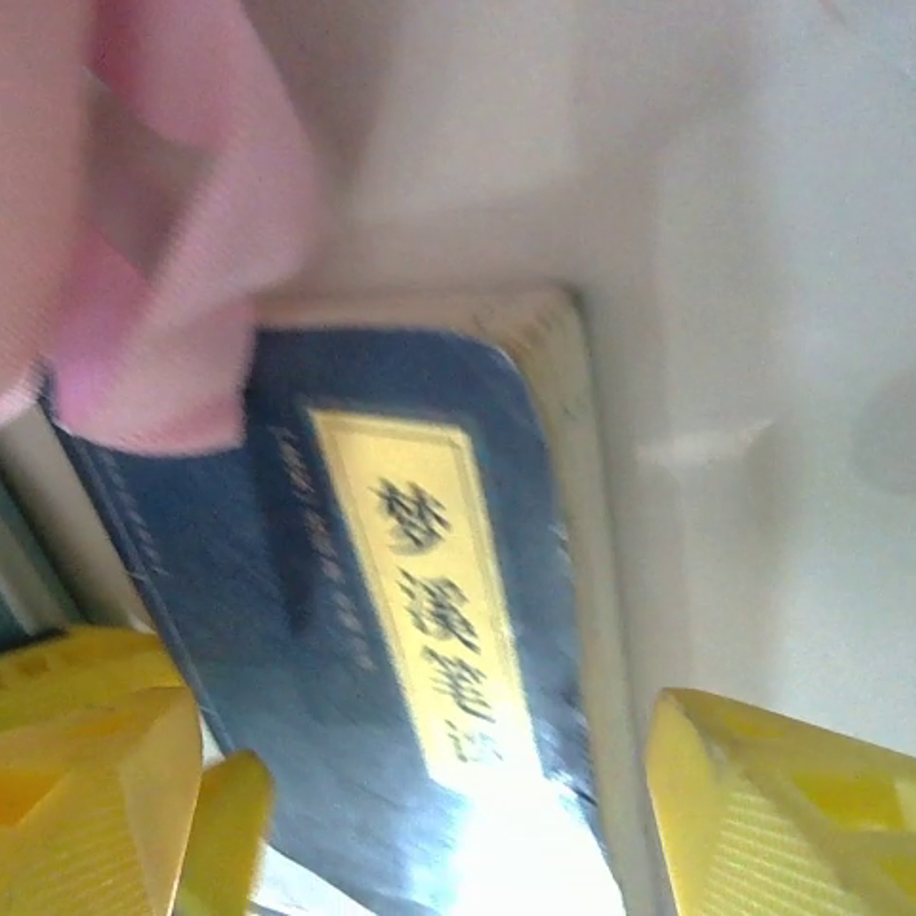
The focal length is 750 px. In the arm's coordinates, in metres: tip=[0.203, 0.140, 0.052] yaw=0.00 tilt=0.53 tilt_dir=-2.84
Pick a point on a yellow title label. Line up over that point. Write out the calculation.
Yellow title label: pixel (407, 481)
Where the gripper would land: (519, 582)
Error right in the image ≈ -0.020 m
Error up in the image ≈ 0.012 m
Image right, in the arm's axes = (cos(yaw), sin(yaw)) = (cos(0.00), sin(0.00)) = (1.000, 0.000)
Image up, in the arm's axes = (-sin(yaw), cos(yaw)) = (0.000, 1.000)
Move = error right × image right + error up × image up = -0.020 × (1.000, 0.000) + 0.012 × (0.000, 1.000) = (-0.020, 0.012) m
New position = tip + move = (0.203, 0.140) + (-0.020, 0.012) = (0.183, 0.152) m
Length of the move = √((-0.020)² + 0.012²) = 0.023 m
Lined up before the move (within 0.02 m)? 0.023 ≥ 0.02, so no
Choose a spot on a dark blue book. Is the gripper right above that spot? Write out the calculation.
Dark blue book: pixel (373, 582)
Where the gripper would land: (519, 582)
Error right in the image ≈ -0.028 m
Error up in the image ≈ -0.015 m
Image right, in the arm's axes = (cos(yaw), sin(yaw)) = (cos(0.00), sin(0.00)) = (1.000, 0.000)
Image up, in the arm's axes = (-sin(yaw), cos(yaw)) = (0.000, 1.000)
Move = error right × image right + error up × image up = -0.028 × (1.000, 0.000) + (-0.015) × (0.000, 1.000) = (-0.028, -0.015) m
New position = tip + move = (0.203, 0.140) + (-0.028, -0.015) = (0.175, 0.125) m
Length of the move = √((-0.028)² + (-0.015)²) = 0.032 m
Lined up (within 0.02 m)? 0.032 ≥ 0.02, so no
